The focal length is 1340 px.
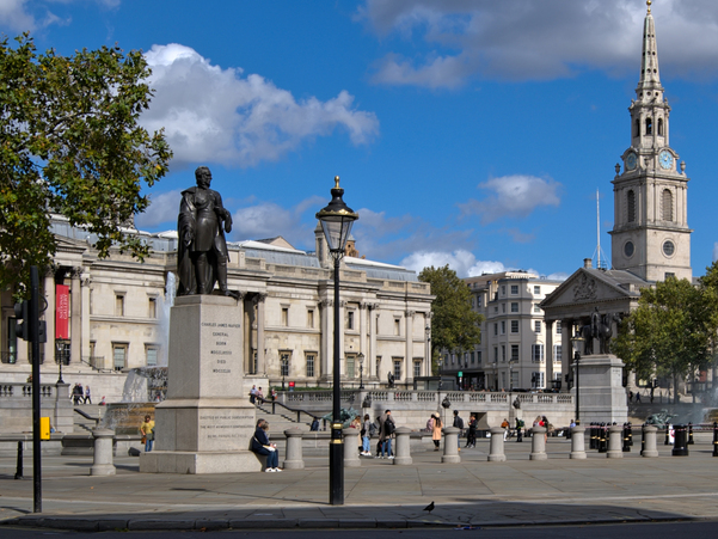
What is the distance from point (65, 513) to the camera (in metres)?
20.5

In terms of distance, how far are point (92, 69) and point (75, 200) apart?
350cm

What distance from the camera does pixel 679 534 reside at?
1639cm

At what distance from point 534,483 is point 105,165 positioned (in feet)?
40.5

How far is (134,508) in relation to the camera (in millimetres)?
21239

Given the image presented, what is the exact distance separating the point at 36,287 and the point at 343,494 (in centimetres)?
642

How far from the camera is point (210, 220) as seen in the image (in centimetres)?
3092

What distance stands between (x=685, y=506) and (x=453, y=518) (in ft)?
14.1

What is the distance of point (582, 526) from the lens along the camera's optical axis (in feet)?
59.1

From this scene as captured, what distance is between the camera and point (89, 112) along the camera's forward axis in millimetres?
31997

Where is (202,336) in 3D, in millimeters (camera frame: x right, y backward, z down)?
(-3377, -30041, 1505)

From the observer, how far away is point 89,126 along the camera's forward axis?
1243 inches

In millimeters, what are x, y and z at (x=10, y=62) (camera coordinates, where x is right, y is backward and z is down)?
(-7226, -29919, -4275)

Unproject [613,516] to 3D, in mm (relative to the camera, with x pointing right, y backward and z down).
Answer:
(3641, -18720, 3548)

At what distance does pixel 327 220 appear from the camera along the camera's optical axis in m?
23.9

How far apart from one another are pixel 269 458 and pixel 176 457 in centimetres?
226

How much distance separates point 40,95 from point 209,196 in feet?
14.6

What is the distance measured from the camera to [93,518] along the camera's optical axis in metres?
19.4
